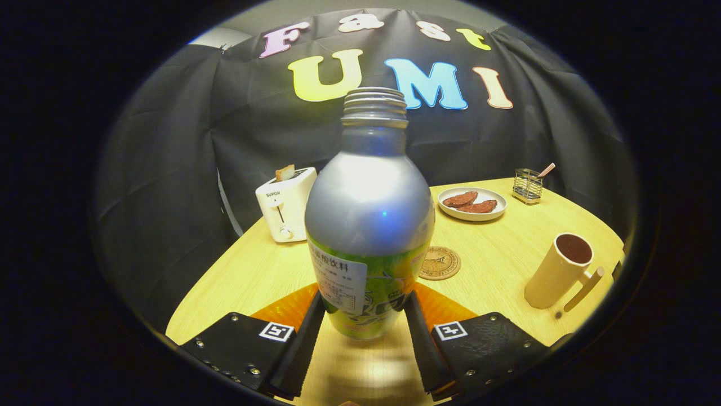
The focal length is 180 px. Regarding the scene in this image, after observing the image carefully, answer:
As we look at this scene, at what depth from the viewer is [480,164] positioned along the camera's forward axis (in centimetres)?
73.0

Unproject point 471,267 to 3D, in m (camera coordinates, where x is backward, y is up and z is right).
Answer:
(-0.265, -0.112, 0.180)

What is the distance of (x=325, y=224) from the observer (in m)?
0.073

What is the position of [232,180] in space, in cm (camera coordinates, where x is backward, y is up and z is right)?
(-69.1, 16.2, -62.9)

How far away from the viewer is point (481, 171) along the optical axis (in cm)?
74.4

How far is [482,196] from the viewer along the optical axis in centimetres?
50.8

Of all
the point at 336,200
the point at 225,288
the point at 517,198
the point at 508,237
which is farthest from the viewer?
the point at 517,198

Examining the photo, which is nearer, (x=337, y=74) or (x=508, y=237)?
(x=508, y=237)

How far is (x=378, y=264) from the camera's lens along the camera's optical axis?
2.93 inches

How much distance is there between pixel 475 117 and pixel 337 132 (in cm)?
63.6

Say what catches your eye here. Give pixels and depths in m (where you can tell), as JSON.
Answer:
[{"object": "uncapped bottle", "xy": [369, 220], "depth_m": 0.069}, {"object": "coaster", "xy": [440, 263], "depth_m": 0.286}, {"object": "cup", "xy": [557, 270]}, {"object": "yellow table", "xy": [495, 248], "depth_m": 0.293}]

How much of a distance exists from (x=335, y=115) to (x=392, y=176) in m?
0.704

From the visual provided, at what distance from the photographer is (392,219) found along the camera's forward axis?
7.0 cm

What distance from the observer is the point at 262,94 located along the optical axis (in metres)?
0.551

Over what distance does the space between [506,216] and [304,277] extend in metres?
0.504

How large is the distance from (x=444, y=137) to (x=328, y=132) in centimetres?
48.2

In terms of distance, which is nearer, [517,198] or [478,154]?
[517,198]

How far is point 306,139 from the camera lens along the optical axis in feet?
2.159
